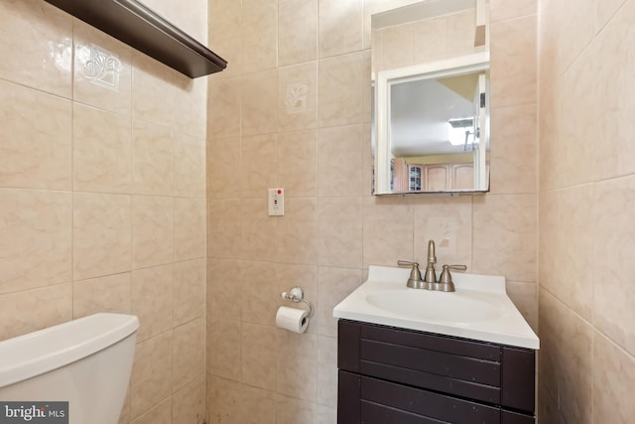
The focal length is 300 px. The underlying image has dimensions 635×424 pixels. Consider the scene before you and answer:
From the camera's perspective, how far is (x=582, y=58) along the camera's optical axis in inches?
29.5

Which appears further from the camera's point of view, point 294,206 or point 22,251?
point 294,206

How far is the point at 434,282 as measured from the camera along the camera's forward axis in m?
1.09

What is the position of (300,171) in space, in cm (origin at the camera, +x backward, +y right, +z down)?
(-136, -8, -19)

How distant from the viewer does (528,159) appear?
1.05 metres

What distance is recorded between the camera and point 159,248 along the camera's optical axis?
128cm

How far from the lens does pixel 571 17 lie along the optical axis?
2.63ft

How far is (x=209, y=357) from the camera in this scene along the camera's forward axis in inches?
60.9

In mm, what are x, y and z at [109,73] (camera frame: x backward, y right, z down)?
(-1083, -755, -501)

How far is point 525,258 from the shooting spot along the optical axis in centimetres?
106

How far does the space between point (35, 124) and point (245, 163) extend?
0.76 m

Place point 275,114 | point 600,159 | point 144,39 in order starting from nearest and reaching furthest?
point 600,159
point 144,39
point 275,114

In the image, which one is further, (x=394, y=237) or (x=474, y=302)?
(x=394, y=237)

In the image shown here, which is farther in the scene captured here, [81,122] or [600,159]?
[81,122]

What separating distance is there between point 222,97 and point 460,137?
1146 millimetres

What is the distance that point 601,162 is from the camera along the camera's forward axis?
661mm

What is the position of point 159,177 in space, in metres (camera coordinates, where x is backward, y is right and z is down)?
(-1.28, -0.68, -0.15)

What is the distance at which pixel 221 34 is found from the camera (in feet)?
5.04

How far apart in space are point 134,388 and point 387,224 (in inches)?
46.8

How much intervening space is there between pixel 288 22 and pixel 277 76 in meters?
0.25

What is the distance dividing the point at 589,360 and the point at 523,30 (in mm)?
1057

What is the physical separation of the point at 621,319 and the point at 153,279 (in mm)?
1457

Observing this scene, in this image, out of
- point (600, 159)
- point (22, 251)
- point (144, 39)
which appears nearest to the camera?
point (600, 159)
